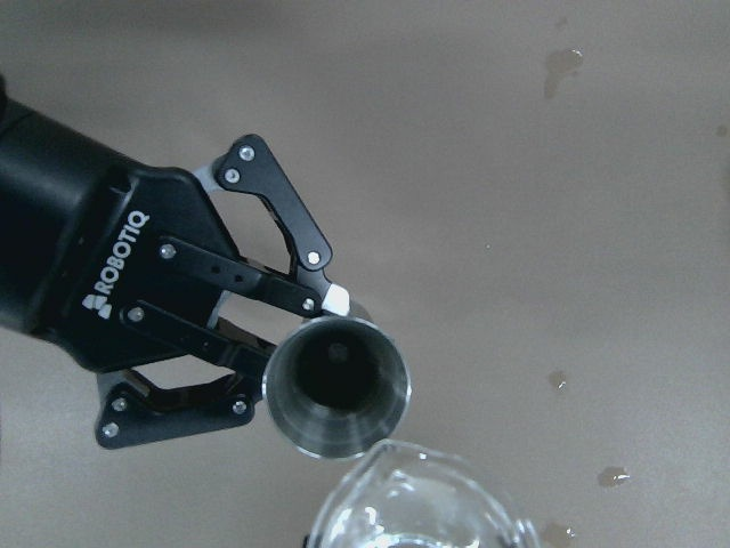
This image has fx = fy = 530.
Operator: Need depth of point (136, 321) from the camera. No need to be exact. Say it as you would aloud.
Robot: one hundred eighty-two millimetres
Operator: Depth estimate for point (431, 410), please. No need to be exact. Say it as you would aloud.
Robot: three hundred fifty-two millimetres
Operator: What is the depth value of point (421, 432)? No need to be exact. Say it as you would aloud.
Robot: three hundred fifty-three millimetres
